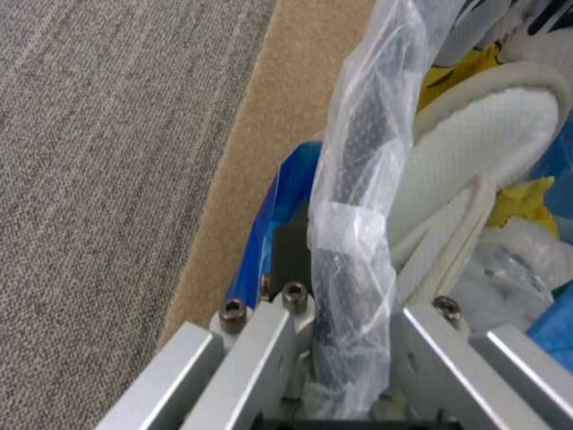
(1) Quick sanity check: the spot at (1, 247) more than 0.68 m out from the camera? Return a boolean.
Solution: false
